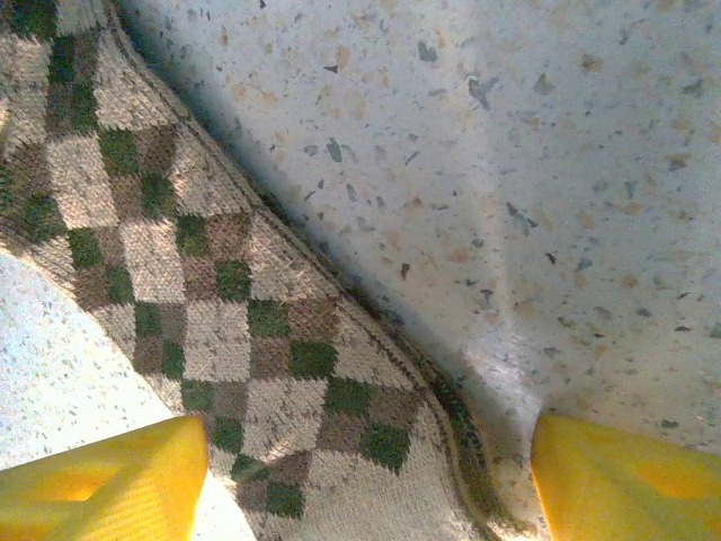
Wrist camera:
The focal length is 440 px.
| point <251, 298> camera depth (inches) | 4.2 |
| depth reading for point <466, 461> (inches) | 3.7 |
| point <607, 345> camera depth (inches) | 3.2 |
| 3D dist point <452, 273> to point <607, 345> (inches) | 1.2 |
| range offset point <249, 415> behind point <701, 455> (inches) | 1.9 |
| camera-to-point <518, 26> distance (inches) | 2.8 |
| point <452, 273> camera distance (inches) | 3.5 |
| point <251, 298> to point <466, 461> dist (inches) | 2.4 |
